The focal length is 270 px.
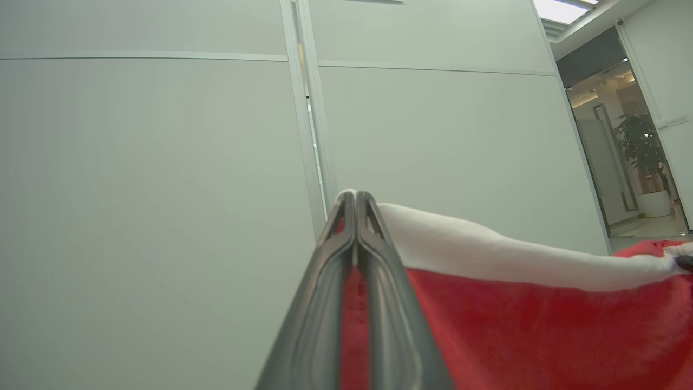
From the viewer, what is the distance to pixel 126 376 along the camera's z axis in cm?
46.0

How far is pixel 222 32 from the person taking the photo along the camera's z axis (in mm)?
678

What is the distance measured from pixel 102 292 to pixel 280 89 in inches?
22.57

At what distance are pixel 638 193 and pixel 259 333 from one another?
288.7 centimetres

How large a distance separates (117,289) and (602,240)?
54.09 inches

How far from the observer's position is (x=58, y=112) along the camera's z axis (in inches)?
20.57

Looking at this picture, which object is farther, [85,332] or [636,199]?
[636,199]

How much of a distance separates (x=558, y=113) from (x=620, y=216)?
1902mm

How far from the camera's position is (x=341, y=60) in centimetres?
75.5

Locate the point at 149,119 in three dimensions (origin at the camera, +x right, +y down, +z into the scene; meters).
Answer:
(-0.439, -0.149, 0.576)

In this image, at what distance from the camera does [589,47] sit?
2133 mm

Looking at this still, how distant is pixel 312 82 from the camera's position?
0.720 meters

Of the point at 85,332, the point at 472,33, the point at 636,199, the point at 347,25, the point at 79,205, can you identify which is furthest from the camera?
the point at 636,199

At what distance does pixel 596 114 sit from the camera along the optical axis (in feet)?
7.401

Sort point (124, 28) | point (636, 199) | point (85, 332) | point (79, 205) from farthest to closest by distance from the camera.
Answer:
1. point (636, 199)
2. point (124, 28)
3. point (79, 205)
4. point (85, 332)

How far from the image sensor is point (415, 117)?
784 mm

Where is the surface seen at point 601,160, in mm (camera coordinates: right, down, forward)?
(2185, -231, 2205)

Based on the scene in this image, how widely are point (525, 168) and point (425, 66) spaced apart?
1.519ft

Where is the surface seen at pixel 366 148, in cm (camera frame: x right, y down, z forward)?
(5.2, -10.4, 72.0)

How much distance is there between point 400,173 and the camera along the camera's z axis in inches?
28.82

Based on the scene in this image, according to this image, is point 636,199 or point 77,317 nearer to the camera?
point 77,317

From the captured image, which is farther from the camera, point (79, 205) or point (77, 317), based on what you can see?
point (79, 205)

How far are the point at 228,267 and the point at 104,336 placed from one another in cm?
24.2
